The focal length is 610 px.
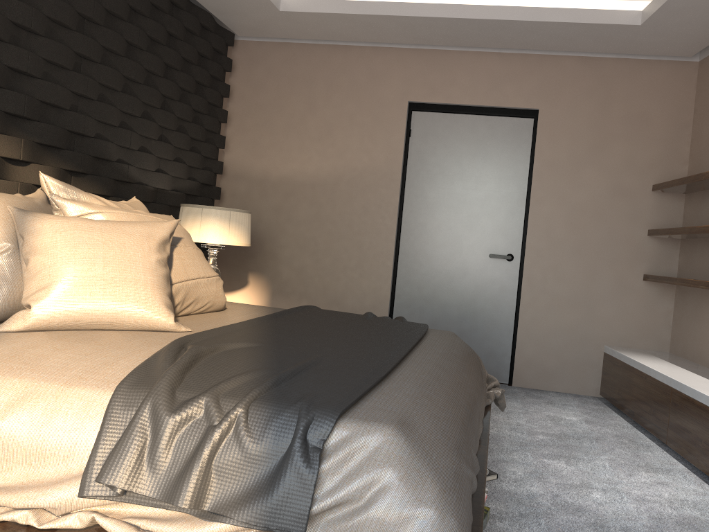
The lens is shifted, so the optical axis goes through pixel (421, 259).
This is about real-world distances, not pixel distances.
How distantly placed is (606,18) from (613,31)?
0.15 m

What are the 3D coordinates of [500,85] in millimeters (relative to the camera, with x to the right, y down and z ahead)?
(596, -1316, 4598)

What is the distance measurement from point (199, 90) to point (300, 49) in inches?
35.6

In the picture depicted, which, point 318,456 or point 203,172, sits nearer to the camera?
point 318,456

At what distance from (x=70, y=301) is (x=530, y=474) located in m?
1.99

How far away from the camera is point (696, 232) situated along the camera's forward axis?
371cm

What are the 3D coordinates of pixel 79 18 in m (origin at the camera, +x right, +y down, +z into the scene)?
(-1.74, -1.23, 3.11)

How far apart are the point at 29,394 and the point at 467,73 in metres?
3.84

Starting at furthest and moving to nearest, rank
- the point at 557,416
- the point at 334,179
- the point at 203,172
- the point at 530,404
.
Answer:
the point at 334,179 → the point at 203,172 → the point at 530,404 → the point at 557,416

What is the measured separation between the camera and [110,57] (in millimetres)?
3378

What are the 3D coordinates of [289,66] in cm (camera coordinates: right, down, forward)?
(-105, -154, 484)

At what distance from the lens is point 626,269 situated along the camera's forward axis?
14.7ft

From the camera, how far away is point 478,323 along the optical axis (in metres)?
4.68

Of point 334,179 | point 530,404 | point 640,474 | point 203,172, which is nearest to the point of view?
point 640,474

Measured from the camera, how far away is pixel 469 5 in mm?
3992

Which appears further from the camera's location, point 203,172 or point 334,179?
point 334,179

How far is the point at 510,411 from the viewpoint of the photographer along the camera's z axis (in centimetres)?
385

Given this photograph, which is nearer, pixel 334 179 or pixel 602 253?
pixel 602 253

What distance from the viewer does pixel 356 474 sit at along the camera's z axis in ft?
4.32

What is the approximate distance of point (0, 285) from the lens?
186cm

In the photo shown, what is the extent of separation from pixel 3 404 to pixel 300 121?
3.67m

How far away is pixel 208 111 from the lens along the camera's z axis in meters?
4.50

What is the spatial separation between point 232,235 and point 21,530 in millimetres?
2543
